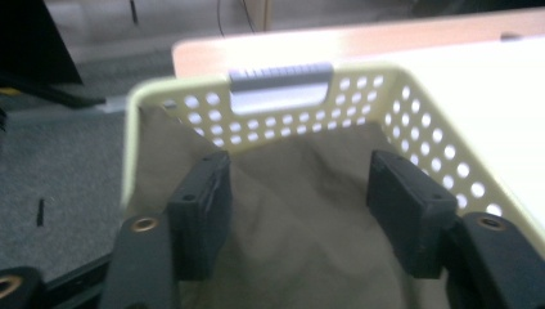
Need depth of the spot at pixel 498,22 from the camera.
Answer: 48.9 cm
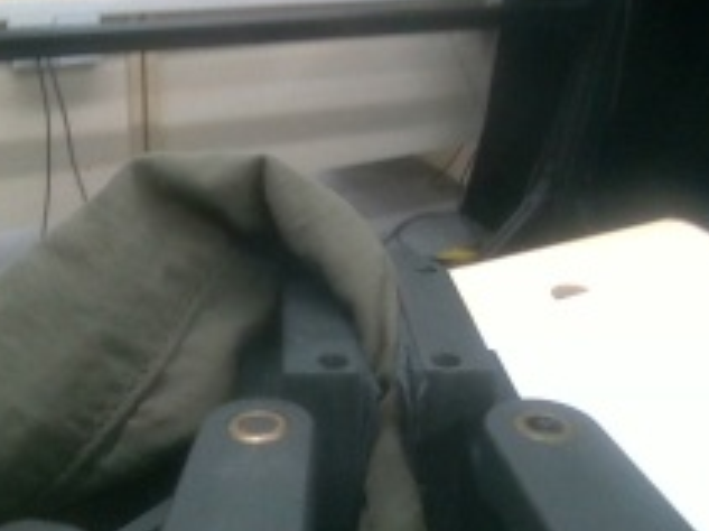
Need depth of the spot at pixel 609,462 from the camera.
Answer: 6.8 cm
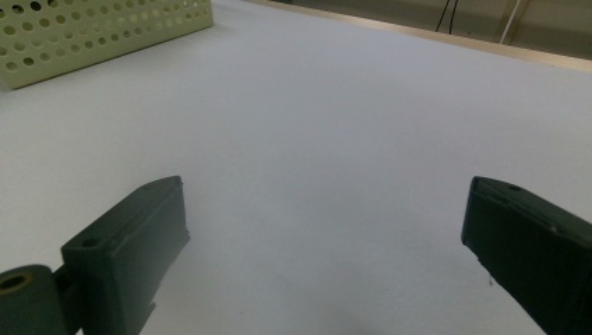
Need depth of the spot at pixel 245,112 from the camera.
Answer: 27.0 cm
